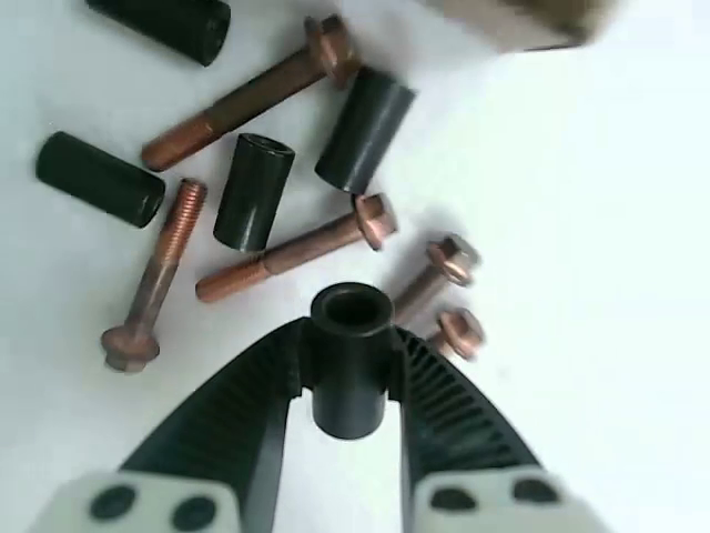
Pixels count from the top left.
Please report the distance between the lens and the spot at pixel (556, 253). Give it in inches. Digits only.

6.6

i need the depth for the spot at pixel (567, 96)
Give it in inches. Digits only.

5.8

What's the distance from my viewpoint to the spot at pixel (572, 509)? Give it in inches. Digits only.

2.9

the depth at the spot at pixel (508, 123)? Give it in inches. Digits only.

5.9

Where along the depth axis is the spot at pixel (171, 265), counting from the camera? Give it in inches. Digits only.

6.6

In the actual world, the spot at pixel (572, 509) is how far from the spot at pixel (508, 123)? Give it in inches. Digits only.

4.3

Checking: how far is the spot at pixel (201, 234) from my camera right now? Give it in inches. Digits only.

6.6

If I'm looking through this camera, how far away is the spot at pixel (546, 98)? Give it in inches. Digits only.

5.8

